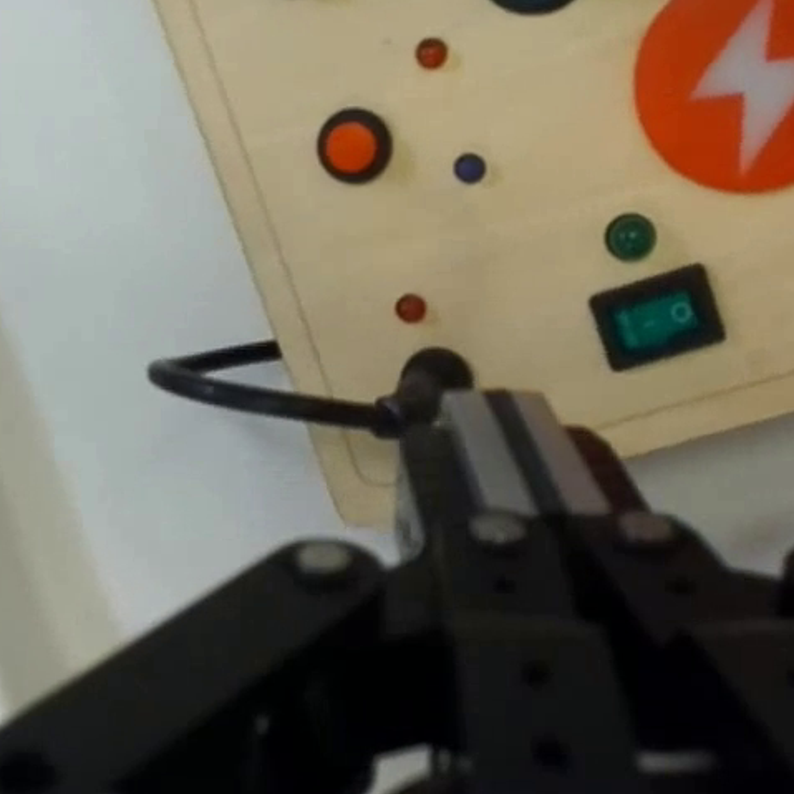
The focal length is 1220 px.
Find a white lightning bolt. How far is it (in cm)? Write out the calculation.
Pixel: (750, 78)
Opposite edges: (719, 54), (793, 105)
Apparent size = sqrt((793 - 719)^2 + (105 - 54)^2) = 90 px
Real size: about 1.5 cm
Depth = focal length * real size / apparent size = 1220 * 1.5 / 90 = 20.3 cm
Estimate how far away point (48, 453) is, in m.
0.296
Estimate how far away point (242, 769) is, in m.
0.107
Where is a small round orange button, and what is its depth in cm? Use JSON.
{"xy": [352, 136], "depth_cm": 22.6}
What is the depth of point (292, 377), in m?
0.243
